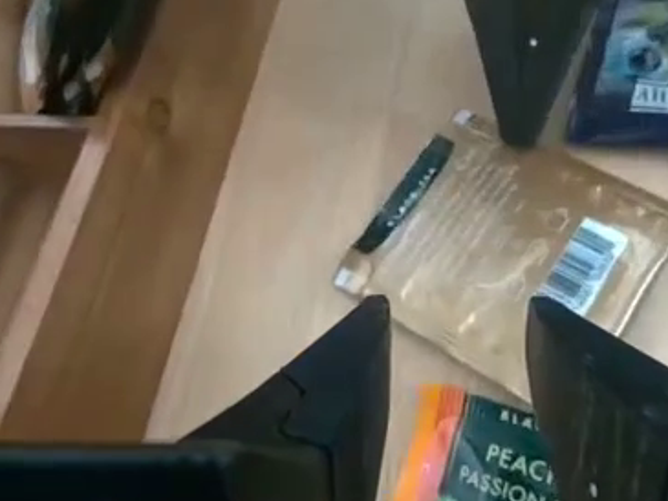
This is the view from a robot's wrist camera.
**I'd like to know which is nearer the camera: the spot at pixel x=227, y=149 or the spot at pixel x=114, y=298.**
spot at pixel x=114, y=298

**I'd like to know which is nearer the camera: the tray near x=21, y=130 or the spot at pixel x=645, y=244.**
spot at pixel x=645, y=244

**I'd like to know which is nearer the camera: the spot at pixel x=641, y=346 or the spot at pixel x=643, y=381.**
spot at pixel x=643, y=381

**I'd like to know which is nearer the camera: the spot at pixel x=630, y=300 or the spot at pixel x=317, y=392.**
spot at pixel x=317, y=392

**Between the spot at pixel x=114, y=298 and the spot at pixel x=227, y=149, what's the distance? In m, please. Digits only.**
0.064

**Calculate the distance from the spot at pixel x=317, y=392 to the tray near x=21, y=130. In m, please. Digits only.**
0.143

